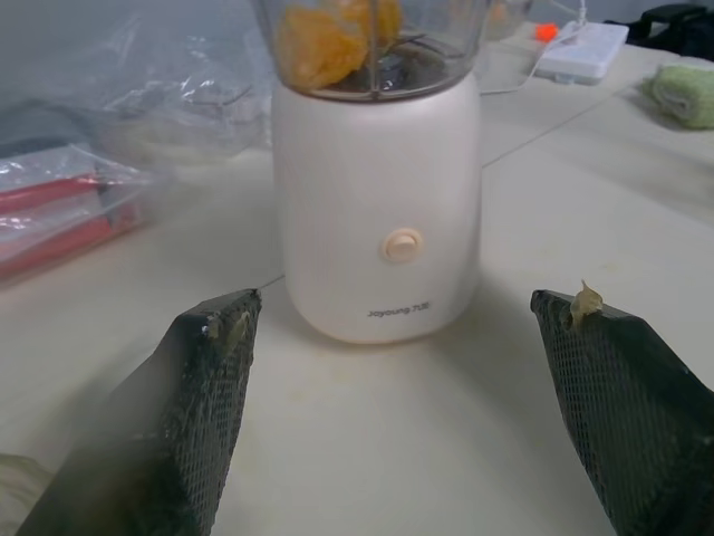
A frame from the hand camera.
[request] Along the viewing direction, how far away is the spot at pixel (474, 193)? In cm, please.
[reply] 25.6 cm
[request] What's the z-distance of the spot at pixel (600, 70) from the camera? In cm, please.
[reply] 55.6 cm
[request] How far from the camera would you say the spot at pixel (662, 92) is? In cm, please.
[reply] 50.3 cm
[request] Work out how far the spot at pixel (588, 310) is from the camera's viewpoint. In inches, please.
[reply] 3.2 in
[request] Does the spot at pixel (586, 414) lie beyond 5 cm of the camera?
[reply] yes
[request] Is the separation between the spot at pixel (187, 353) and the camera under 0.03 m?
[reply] no
